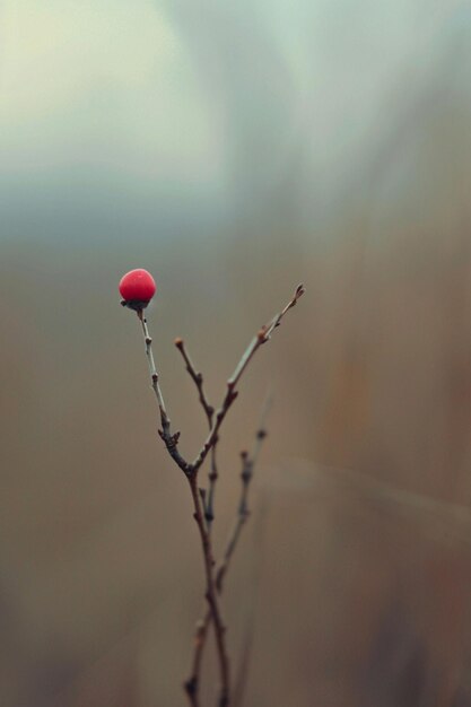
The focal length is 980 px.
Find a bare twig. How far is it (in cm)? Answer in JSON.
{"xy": [201, 526], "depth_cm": 20.3}
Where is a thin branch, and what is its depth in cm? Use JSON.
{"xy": [230, 547], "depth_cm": 23.9}
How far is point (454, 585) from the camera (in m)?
0.323
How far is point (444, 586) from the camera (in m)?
0.326
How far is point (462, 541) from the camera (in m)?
0.321
